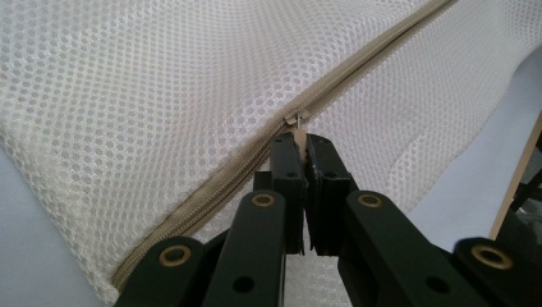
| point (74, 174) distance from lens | 11.9 centimetres. |
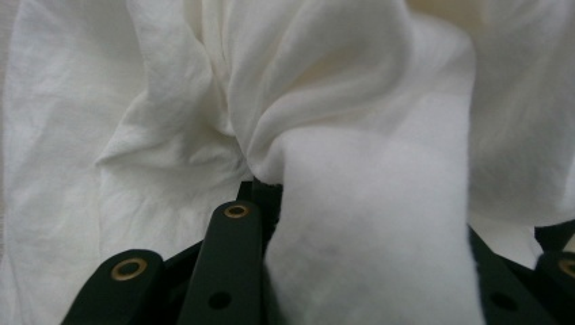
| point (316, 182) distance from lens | 7.1 centimetres. |
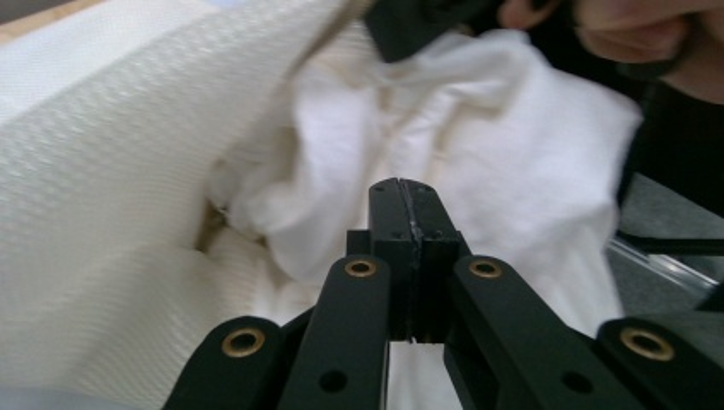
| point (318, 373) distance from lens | 5.0 centimetres. |
